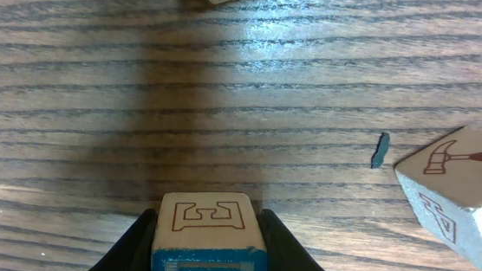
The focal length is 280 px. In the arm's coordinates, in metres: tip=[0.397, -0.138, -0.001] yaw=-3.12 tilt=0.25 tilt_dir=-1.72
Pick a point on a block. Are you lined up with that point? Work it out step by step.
Block: pixel (209, 247)
Going straight down, the gripper lands at: (203, 225)
Error right in the picture ≈ 0.000 m
Error up in the picture ≈ 0.007 m (measured in the arm's xy plane; from this camera angle, the point appears below the landing spot)
Picture right, in the arm's axes = (cos(yaw), sin(yaw)) = (cos(-3.12), sin(-3.12)) = (-1.000, -0.022)
Picture up, in the arm's axes = (-sin(yaw), cos(yaw)) = (0.022, -1.000)
Move = error right × picture right + error up × picture up = 0.000 × (-1.000, -0.022) + 0.007 × (0.022, -1.000) = (0.000, -0.007) m
Target = tip + move = (0.397, -0.138) + (0.000, -0.007) = (0.397, -0.145) m
Length of the move = √(0.000² + (-0.007)²) = 0.007 m
Lined up (within 0.02 m)? 0.007 < 0.02, so yes
